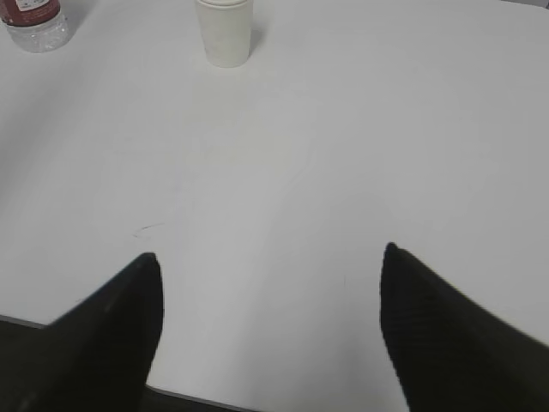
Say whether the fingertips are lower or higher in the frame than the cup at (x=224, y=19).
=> The fingertips are lower in the frame.
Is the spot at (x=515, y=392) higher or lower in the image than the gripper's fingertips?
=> In the image, the spot at (x=515, y=392) appears lower than the gripper's fingertips.
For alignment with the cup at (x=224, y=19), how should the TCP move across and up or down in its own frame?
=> Move 1.6 inches left and 2.1 inches up.
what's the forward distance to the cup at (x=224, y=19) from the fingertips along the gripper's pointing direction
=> The cup at (x=224, y=19) is 14.5 inches ahead.
